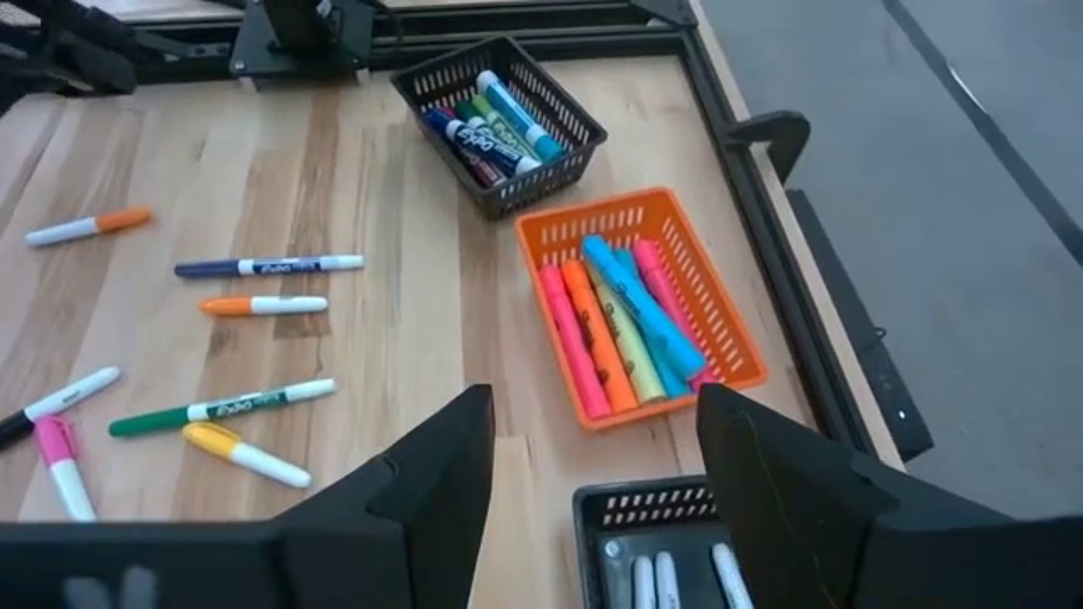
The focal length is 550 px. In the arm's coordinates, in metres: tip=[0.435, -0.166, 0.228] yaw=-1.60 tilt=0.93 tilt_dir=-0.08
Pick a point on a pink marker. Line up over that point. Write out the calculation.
Pink marker: pixel (645, 251)
Going straight down, the gripper lands at: (538, 564)
Offset right in the picture ≈ 0.075 m
Offset up in the picture ≈ 0.202 m
Picture right, in the arm's axes = (cos(yaw), sin(yaw)) = (cos(-1.60), sin(-1.60)) = (-0.029, -1.000)
Picture up, in the arm's axes = (-sin(yaw), cos(yaw)) = (1.000, -0.029)
Move = offset right * picture right + offset up * picture up = 0.075 * (-0.029, -1.000) + 0.202 * (1.000, -0.029) = (0.200, -0.081) m
New position = tip + move = (0.435, -0.166) + (0.200, -0.081) = (0.635, -0.247) m
Length of the move = sqrt(0.200^2 + (-0.081)^2) = 0.216 m
Lined up before moving (within 0.02 m)? 0.216 >= 0.02, so no
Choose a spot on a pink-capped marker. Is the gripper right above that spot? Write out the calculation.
Pink-capped marker: pixel (51, 428)
Going straight down, the gripper lands at: (538, 564)
Offset right in the picture ≈ -0.300 m
Offset up in the picture ≈ 0.073 m
Picture right, in the arm's axes = (cos(yaw), sin(yaw)) = (cos(-1.60), sin(-1.60)) = (-0.029, -1.000)
Picture up, in the arm's axes = (-sin(yaw), cos(yaw)) = (1.000, -0.029)
Move = offset right * picture right + offset up * picture up = -0.300 * (-0.029, -1.000) + 0.073 * (1.000, -0.029) = (0.082, 0.298) m
New position = tip + move = (0.435, -0.166) + (0.082, 0.298) = (0.517, 0.132) m
Length of the move = sqrt(0.082^2 + 0.298^2) = 0.309 m
Lined up (within 0.02 m)? 0.309 >= 0.02, so no
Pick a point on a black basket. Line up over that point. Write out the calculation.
Black basket: pixel (434, 85)
Going straight down, the gripper lands at: (538, 564)
Offset right in the picture ≈ -0.093 m
Offset up in the picture ≈ 0.368 m
Picture right, in the arm's axes = (cos(yaw), sin(yaw)) = (cos(-1.60), sin(-1.60)) = (-0.029, -1.000)
Picture up, in the arm's axes = (-sin(yaw), cos(yaw)) = (1.000, -0.029)
Move = offset right * picture right + offset up * picture up = -0.093 * (-0.029, -1.000) + 0.368 * (1.000, -0.029) = (0.371, 0.082) m
New position = tip + move = (0.435, -0.166) + (0.371, 0.082) = (0.806, -0.084) m
Length of the move = sqrt(0.371^2 + 0.082^2) = 0.380 m
Lined up before moving (within 0.02 m)? 0.380 >= 0.02, so no
